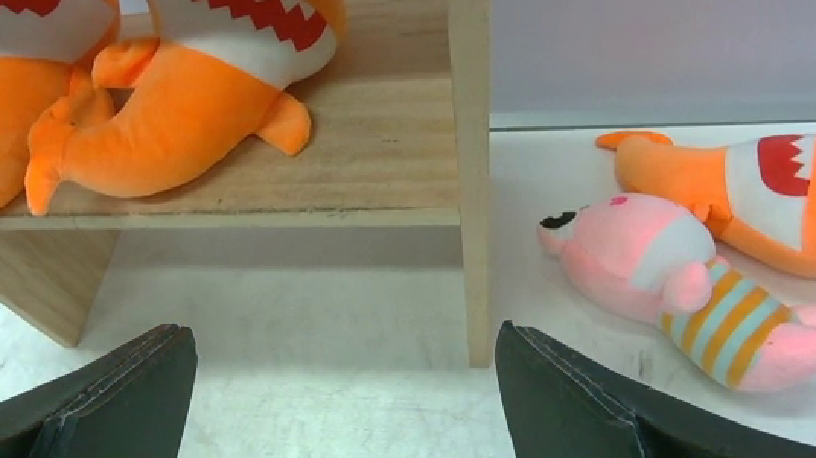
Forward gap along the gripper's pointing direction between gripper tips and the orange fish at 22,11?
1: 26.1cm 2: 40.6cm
1: 26.1cm
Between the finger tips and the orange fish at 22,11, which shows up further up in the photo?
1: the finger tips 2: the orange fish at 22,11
2: the orange fish at 22,11
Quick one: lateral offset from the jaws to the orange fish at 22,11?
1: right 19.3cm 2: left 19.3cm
2: left 19.3cm
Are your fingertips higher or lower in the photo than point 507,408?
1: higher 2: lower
1: higher
